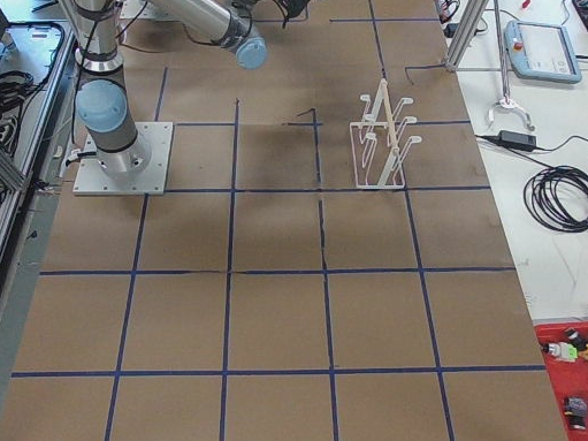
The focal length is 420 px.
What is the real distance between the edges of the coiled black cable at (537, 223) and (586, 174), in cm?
23.4
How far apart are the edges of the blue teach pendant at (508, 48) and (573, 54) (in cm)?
22.5
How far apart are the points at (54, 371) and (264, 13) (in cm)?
132.2
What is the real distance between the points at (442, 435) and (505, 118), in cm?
102.1
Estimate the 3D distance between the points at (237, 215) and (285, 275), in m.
0.21
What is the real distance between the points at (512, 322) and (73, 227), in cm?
111.7
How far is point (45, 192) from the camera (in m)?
2.13
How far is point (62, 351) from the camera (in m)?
0.97
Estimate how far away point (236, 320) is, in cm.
100.2
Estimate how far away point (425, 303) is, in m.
1.02
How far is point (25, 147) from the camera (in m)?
2.08
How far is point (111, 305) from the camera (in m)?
1.02
